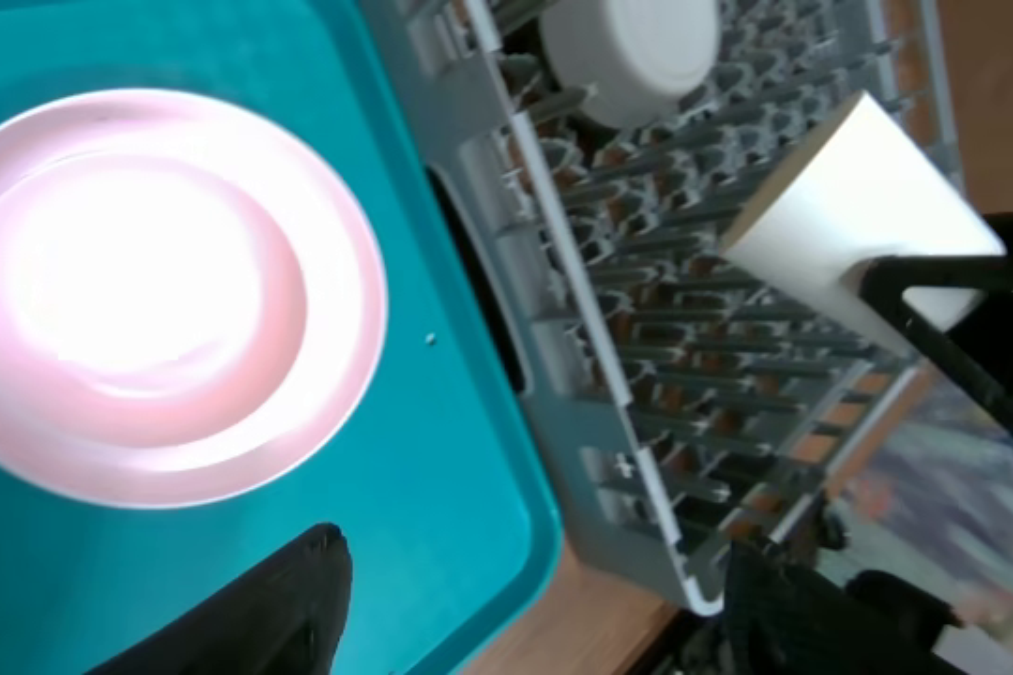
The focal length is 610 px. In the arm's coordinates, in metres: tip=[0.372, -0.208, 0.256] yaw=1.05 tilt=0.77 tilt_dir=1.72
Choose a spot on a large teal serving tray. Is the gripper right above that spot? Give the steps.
Large teal serving tray: pixel (70, 574)
Where the gripper would land: (225, 402)
Offset right in the image ≈ -0.060 m
Offset up in the image ≈ -0.075 m
Image right, in the arm's axes = (cos(yaw), sin(yaw)) = (cos(1.05), sin(1.05)) = (0.498, 0.867)
Image up, in the arm's axes = (-sin(yaw), cos(yaw)) = (-0.867, 0.498)
Move = offset right · image right + offset up · image up = -0.060 · (0.498, 0.867) + (-0.075) · (-0.867, 0.498) = (0.035, -0.089) m
New position = tip + move = (0.372, -0.208) + (0.035, -0.089) = (0.407, -0.297) m
Distance to move = √(0.035² + (-0.089)²) = 0.096 m
Lined up (within 0.02 m)? 0.096 ≥ 0.02, so no
